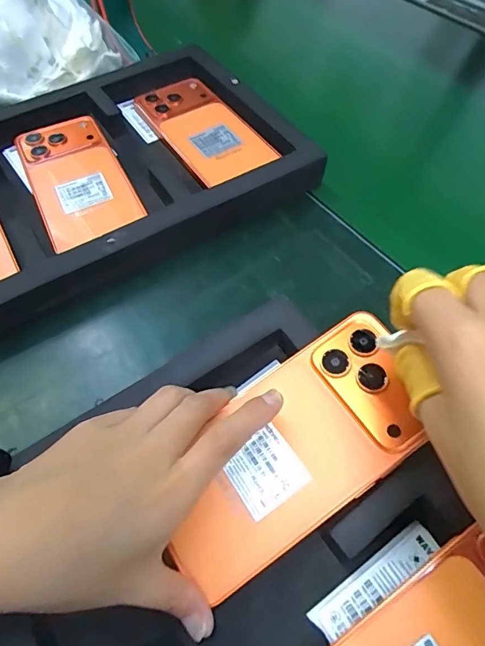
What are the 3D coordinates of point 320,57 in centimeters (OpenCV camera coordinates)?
(27.2, -93.1, 148.8)

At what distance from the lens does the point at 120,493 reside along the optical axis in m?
0.190

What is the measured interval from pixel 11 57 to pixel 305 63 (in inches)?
52.63

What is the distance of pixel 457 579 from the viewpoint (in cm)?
20.8

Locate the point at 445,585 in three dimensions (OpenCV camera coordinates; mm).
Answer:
(89, 115, 207)

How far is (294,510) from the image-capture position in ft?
0.745

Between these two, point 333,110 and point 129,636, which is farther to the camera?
point 333,110

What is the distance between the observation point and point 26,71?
0.420 m

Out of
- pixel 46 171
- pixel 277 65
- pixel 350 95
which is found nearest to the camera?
pixel 46 171

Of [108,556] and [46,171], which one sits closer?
[108,556]

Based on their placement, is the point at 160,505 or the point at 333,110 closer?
the point at 160,505

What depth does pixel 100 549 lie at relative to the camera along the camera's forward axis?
0.184 meters

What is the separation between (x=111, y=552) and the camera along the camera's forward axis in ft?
0.610

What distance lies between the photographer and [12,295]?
0.286m

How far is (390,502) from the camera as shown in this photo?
22.9cm

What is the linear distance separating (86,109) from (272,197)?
0.698 ft

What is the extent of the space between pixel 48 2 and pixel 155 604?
0.554m

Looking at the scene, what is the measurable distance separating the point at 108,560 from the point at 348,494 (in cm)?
11.6

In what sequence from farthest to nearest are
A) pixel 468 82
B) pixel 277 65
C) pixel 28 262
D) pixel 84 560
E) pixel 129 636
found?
pixel 277 65 → pixel 468 82 → pixel 28 262 → pixel 129 636 → pixel 84 560

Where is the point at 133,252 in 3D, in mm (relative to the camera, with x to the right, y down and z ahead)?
(-80, -52, 316)

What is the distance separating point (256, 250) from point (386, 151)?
174.7 cm

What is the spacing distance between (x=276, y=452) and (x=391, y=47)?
1738 millimetres

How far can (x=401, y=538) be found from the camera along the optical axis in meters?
0.240
